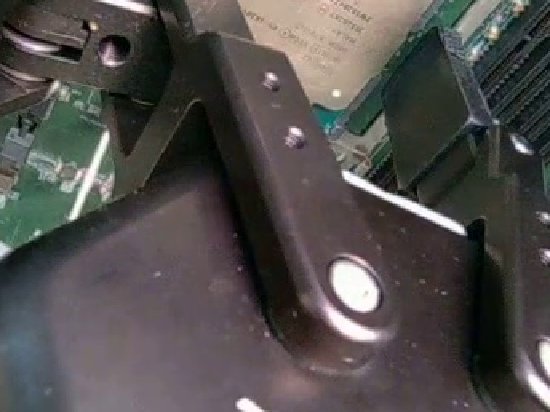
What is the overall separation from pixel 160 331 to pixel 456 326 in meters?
0.037

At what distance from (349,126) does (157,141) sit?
88mm

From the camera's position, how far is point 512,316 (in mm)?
73

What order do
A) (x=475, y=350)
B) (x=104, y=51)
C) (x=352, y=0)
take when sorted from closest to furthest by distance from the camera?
(x=475, y=350) < (x=104, y=51) < (x=352, y=0)

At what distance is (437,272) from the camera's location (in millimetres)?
80

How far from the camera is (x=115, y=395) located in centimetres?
5.0

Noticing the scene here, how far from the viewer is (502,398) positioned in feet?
0.221

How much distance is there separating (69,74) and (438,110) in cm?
6.8

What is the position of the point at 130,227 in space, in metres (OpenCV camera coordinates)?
(-0.014, 0.002, 0.062)

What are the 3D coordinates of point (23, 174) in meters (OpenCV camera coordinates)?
(-0.073, -0.009, 0.184)

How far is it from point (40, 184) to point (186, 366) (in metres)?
0.147

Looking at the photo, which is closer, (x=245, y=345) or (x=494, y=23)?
(x=245, y=345)

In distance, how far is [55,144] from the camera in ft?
0.578

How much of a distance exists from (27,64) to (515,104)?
4.75 inches

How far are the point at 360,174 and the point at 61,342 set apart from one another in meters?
0.139

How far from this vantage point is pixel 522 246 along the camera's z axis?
0.275 ft

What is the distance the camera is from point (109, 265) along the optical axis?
5.8 cm

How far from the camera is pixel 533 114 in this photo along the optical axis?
167mm

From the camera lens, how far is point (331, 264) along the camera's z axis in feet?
0.205

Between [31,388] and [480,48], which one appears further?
[480,48]

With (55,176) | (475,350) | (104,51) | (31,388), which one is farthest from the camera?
(55,176)

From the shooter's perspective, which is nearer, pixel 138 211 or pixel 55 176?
pixel 138 211

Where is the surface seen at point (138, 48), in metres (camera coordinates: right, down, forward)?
(-0.021, -0.025, 0.099)
